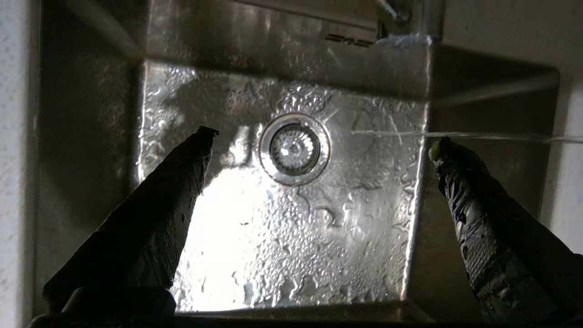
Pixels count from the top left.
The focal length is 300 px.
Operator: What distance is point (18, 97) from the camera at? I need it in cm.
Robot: It's roughly 21.1 centimeters from the lens.
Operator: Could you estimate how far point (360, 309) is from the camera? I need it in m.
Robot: Roughly 0.522 meters from the viewpoint.
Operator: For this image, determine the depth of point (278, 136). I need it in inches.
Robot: 18.3 inches, roughly.
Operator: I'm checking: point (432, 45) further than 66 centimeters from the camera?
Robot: No.
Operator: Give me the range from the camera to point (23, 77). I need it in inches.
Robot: Close to 8.4 inches.
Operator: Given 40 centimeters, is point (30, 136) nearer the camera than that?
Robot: Yes.
